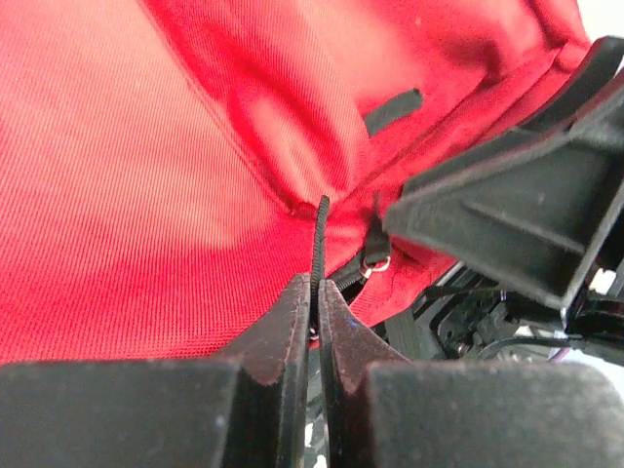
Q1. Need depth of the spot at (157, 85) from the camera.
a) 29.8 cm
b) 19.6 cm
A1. b

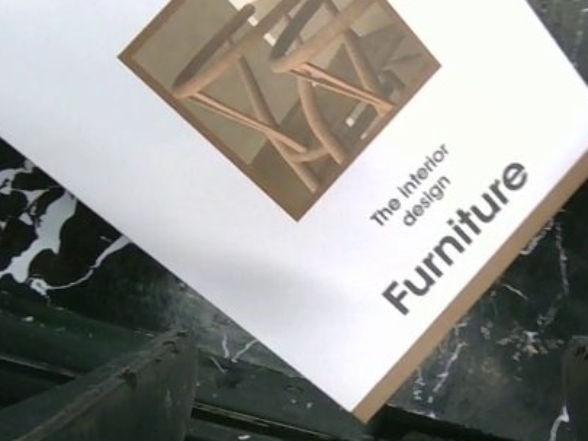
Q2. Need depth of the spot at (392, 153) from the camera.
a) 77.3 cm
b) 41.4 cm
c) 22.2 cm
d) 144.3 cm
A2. c

